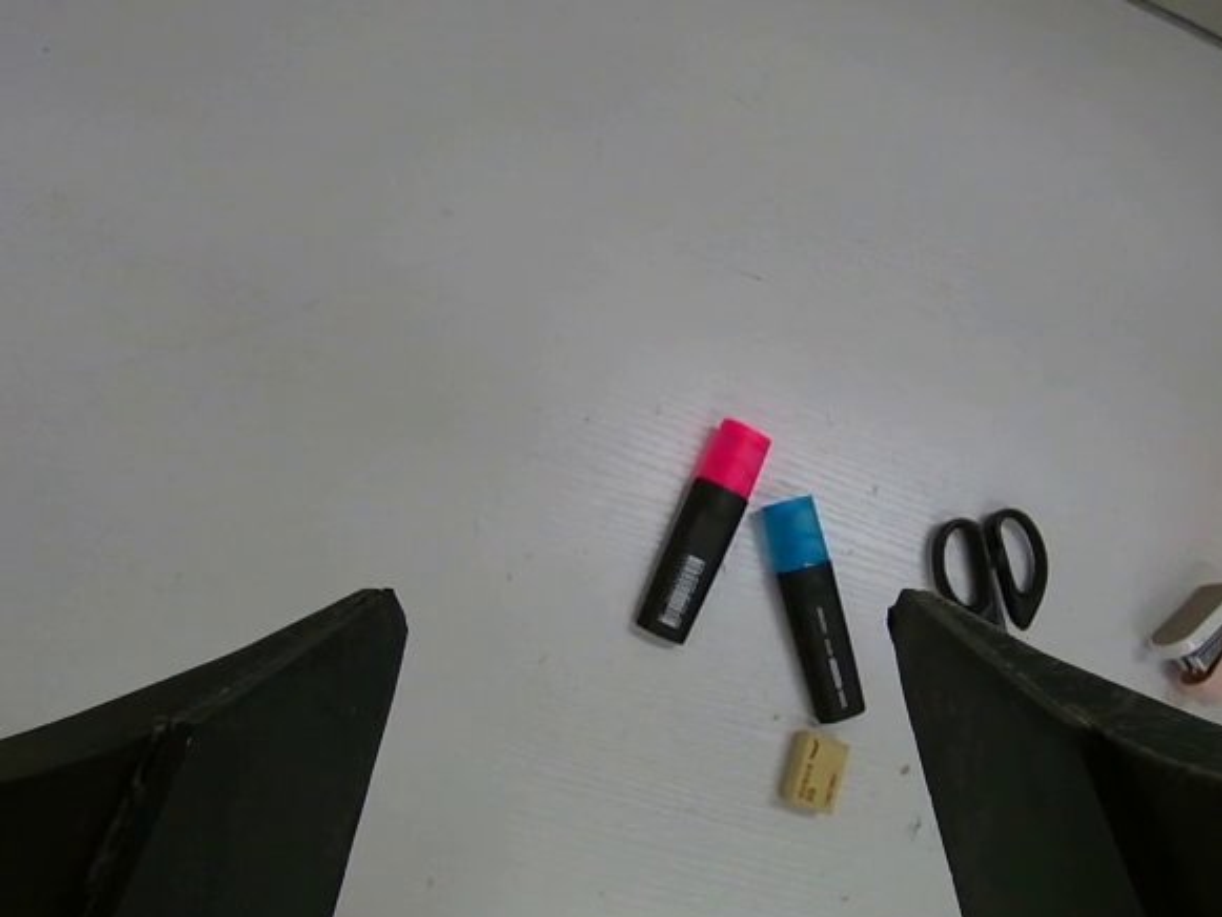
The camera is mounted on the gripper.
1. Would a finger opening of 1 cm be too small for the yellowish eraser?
yep
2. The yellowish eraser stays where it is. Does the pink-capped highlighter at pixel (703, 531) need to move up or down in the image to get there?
down
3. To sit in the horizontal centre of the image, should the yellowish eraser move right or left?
left
